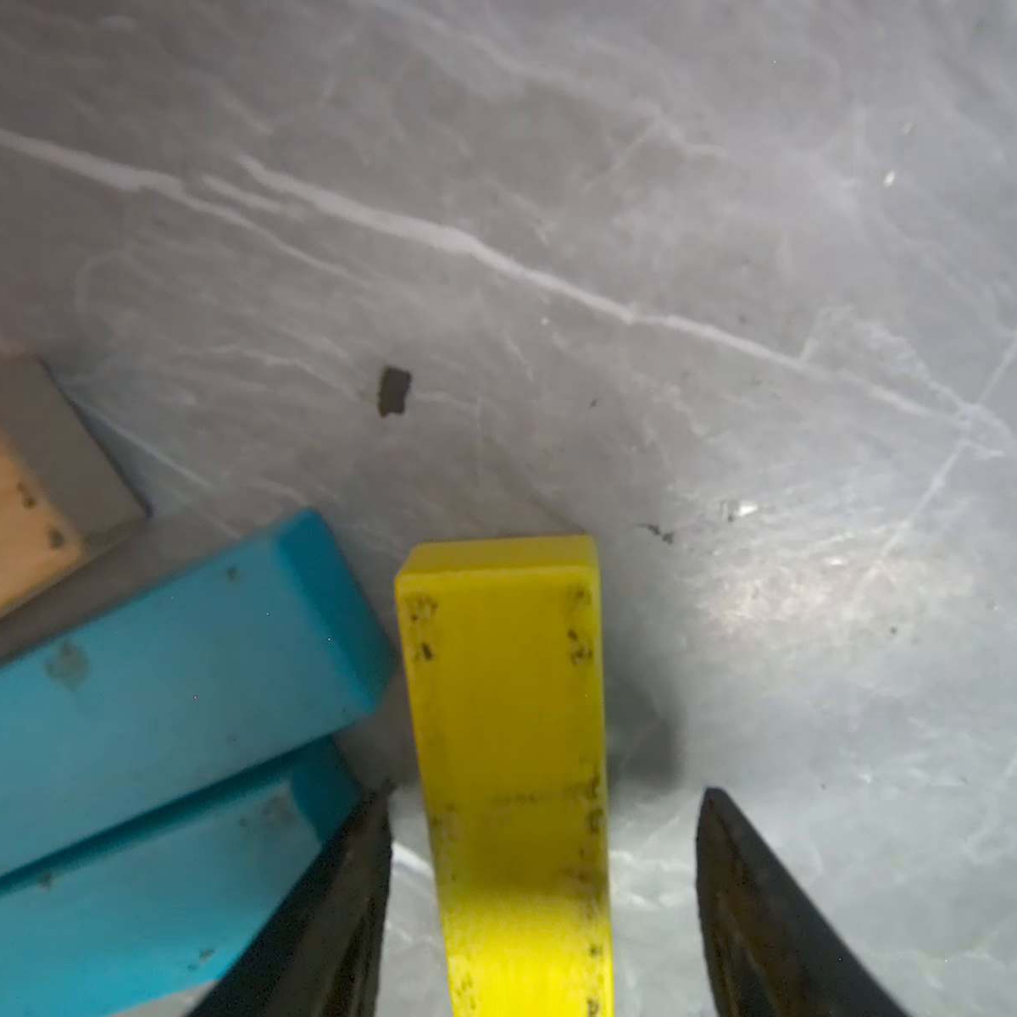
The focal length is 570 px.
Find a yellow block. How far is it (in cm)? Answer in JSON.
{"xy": [494, 602], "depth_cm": 7.9}
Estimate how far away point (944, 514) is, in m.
0.090
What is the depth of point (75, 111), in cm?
7.8
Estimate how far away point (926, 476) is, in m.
0.088
